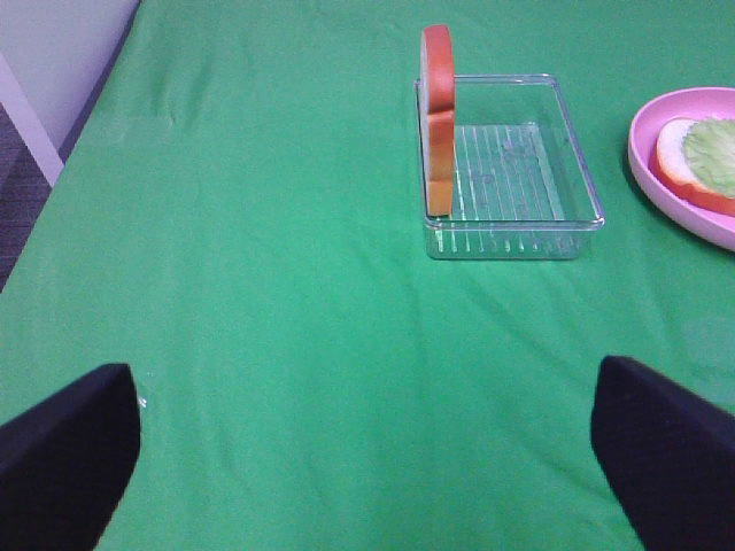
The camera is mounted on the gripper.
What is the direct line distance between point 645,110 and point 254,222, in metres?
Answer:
0.38 metres
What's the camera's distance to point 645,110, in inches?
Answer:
21 inches
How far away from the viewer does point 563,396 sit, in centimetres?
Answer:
38 centimetres
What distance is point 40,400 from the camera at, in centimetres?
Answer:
38 centimetres
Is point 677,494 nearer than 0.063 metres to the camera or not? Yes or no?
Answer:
no
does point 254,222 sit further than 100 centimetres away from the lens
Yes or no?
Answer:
no
